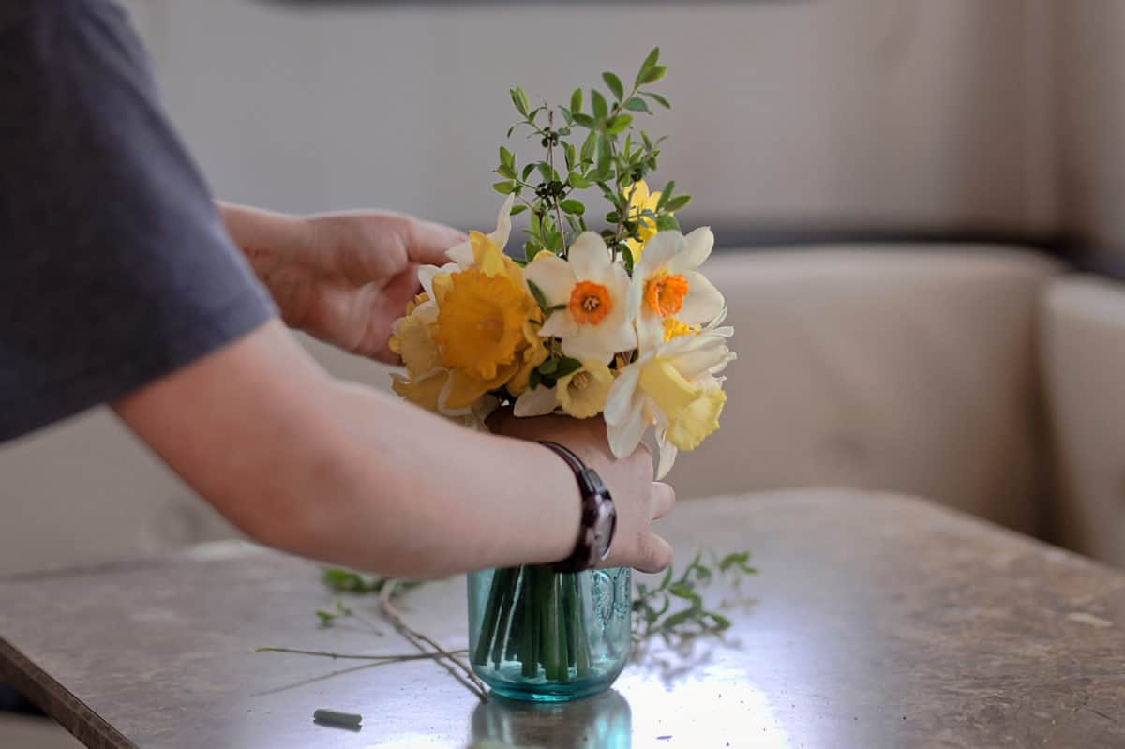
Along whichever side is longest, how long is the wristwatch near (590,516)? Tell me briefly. Along its longest axis, the wristwatch near (590,516) measures 0.06m.
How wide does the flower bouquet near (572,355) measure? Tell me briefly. The breadth of the flower bouquet near (572,355) is about 0.19m.
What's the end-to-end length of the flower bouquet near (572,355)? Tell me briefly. Lengthwise, the flower bouquet near (572,355) comes in at around 0.35m.
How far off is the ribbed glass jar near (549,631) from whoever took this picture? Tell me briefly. From where the picture was taken, the ribbed glass jar near (549,631) is about 1.27m away.
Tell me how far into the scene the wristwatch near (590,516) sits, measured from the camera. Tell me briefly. From the lens, the wristwatch near (590,516) is about 1.18m away.
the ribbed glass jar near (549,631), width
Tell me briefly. The real-world width of the ribbed glass jar near (549,631) is close to 0.09m.
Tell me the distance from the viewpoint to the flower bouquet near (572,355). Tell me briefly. The distance between the lens and the flower bouquet near (572,355) is 1.22m.
